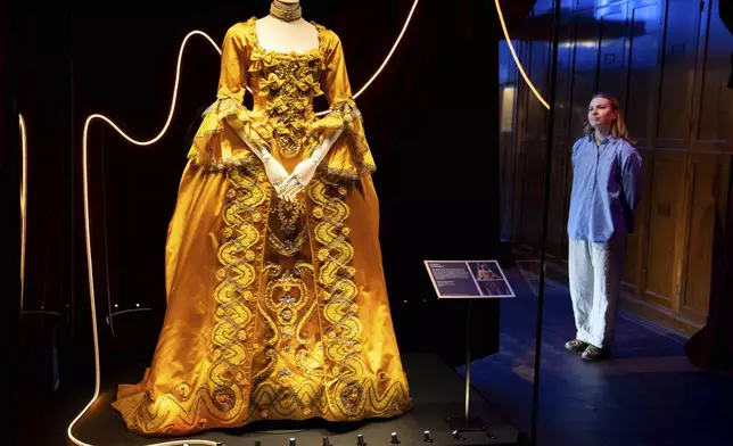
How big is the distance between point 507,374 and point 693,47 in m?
2.12

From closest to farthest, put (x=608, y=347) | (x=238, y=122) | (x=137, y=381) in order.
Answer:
1. (x=238, y=122)
2. (x=137, y=381)
3. (x=608, y=347)

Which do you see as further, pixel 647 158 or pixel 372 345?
pixel 647 158

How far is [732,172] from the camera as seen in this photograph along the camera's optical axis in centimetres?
395

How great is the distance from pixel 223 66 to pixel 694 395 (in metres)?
2.52

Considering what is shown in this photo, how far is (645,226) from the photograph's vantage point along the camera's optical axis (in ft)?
15.7

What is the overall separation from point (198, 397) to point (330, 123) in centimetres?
107

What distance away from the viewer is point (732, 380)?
3857 mm

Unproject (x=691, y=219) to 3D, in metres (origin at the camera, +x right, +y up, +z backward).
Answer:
(1.79, 0.02, -4.46)

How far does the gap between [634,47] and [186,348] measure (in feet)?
10.7

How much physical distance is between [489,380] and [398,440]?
96 centimetres

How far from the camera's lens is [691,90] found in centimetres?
444

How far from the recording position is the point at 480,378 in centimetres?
368

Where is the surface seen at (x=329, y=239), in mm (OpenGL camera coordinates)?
(-136, -61, -2979)

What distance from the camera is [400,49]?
3.57 meters

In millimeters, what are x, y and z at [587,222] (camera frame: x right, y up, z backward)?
(1109, 3, -4051)

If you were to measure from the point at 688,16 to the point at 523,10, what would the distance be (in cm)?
164

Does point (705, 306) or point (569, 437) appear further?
point (705, 306)

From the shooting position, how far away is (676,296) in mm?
4531

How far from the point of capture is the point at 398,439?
282 centimetres

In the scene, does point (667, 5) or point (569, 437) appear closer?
point (569, 437)

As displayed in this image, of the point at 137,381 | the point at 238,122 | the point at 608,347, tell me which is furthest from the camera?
the point at 608,347

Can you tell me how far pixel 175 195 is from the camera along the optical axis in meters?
3.54
